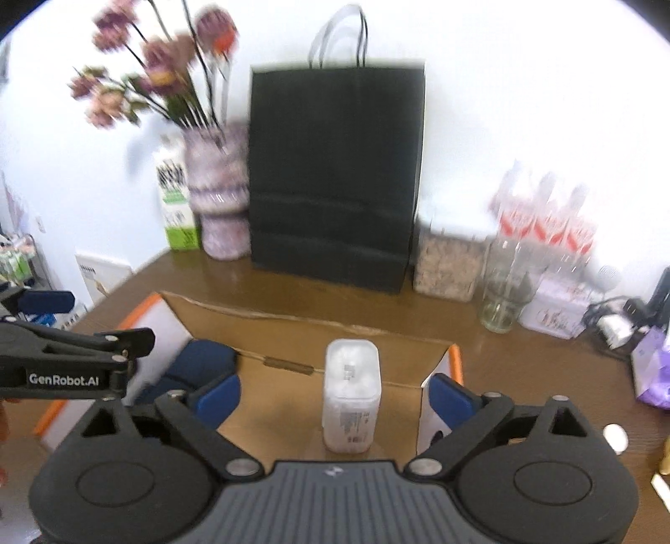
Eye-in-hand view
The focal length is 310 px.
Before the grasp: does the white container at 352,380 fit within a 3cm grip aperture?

No

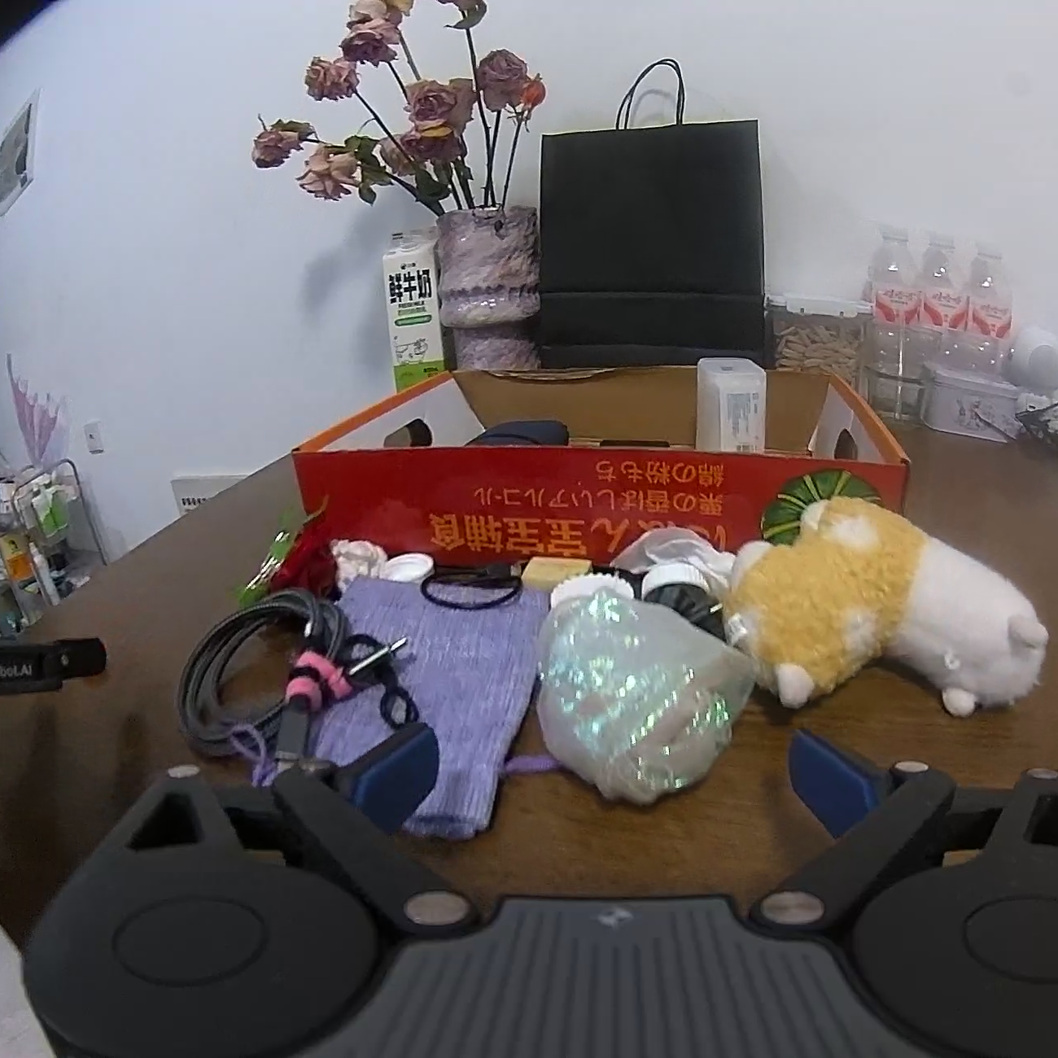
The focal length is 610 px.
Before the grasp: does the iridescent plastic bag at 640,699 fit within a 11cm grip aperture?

Yes

